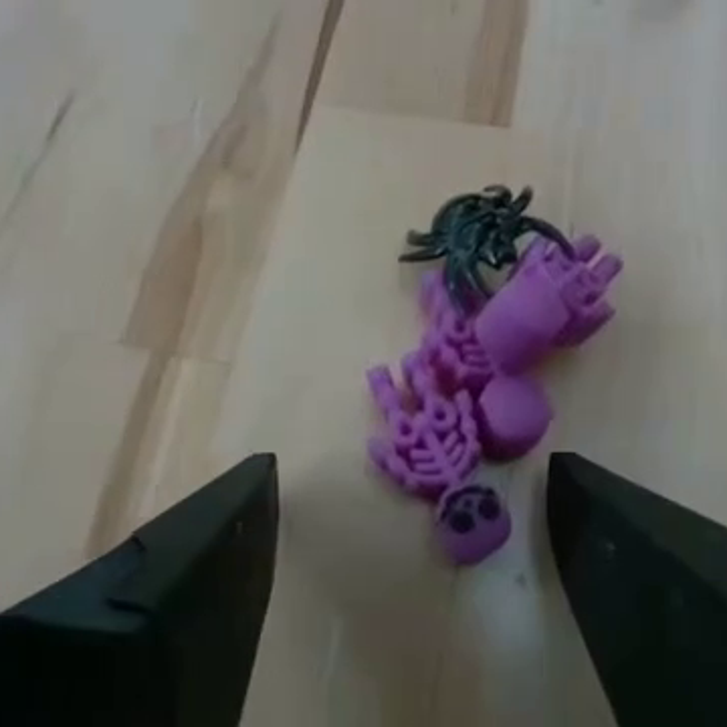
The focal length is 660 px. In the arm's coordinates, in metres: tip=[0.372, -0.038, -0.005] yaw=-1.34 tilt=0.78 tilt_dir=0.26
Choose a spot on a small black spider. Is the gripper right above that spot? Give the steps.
Small black spider: at (481, 223)
Where the gripper would land: (415, 483)
Error right in the image ≈ 0.013 m
Error up in the image ≈ 0.044 m
Image right, in the arm's axes = (cos(yaw), sin(yaw)) = (cos(-1.34), sin(-1.34)) = (0.229, -0.973)
Image up, in the arm's axes = (-sin(yaw), cos(yaw)) = (0.973, 0.229)
Move = error right * image right + error up * image up = 0.013 * (0.229, -0.973) + 0.044 * (0.973, 0.229) = (0.046, -0.003) m
Goal = tip + move = (0.372, -0.038) + (0.046, -0.003) = (0.418, -0.041) m
Distance to move = sqrt(0.046^2 + (-0.003)^2) = 0.046 m
Lined up (within 0.02 m)? 0.046 >= 0.02, so no
